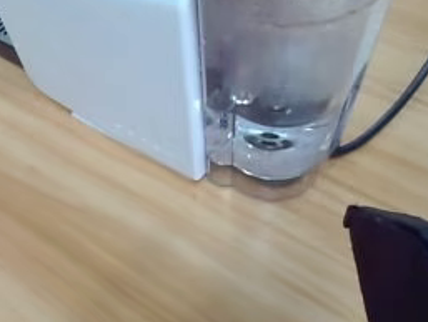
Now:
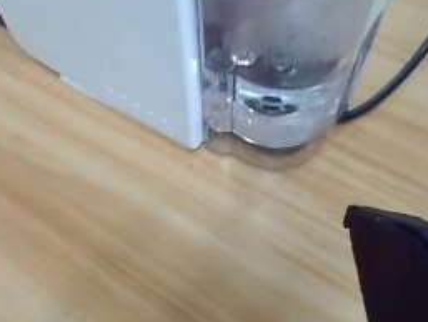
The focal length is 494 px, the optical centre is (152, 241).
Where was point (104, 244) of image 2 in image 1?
[112, 269]
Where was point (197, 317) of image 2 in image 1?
out of view
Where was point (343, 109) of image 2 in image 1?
[336, 144]
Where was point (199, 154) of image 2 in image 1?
[201, 185]
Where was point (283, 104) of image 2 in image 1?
[281, 140]
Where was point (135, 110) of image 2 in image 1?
[142, 145]
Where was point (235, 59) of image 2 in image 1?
[234, 99]
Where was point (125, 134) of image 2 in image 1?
[133, 166]
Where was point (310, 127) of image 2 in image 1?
[305, 161]
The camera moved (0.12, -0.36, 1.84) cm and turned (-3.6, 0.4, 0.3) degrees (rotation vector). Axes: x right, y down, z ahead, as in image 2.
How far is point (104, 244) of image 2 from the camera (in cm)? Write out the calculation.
In image 1: (112, 269)
Lens distortion: small
With the camera's turn undone = (112, 269) rotated by (3.6, -0.4, -0.3) degrees = (109, 238)
Parallax in y = 238 - 244 = -6 px, too small to triangulate
Depth: about 30.8 cm
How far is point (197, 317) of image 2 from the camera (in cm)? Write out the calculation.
In image 1: out of view, so can't triangulate
Depth: about 28.1 cm
